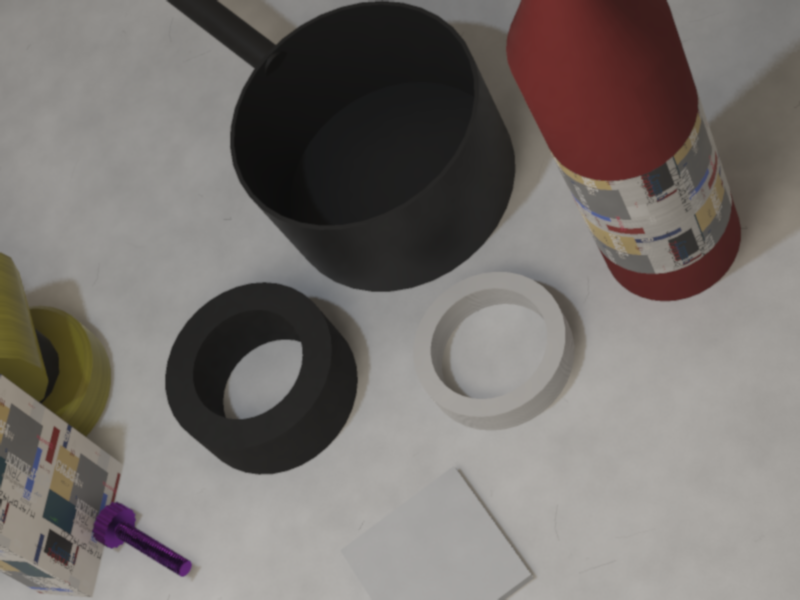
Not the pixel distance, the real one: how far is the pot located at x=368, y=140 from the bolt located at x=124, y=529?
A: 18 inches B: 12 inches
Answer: B
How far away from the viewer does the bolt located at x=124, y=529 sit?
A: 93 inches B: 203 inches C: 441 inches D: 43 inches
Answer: D
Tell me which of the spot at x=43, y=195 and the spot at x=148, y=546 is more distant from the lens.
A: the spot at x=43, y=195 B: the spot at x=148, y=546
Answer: A
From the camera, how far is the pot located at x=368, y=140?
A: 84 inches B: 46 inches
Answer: B
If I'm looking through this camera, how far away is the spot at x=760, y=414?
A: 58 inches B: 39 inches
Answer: B
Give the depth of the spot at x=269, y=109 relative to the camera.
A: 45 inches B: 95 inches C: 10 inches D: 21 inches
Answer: A
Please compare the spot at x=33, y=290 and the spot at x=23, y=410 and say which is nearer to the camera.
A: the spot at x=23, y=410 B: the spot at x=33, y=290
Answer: A
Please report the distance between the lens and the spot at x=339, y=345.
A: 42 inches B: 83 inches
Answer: A
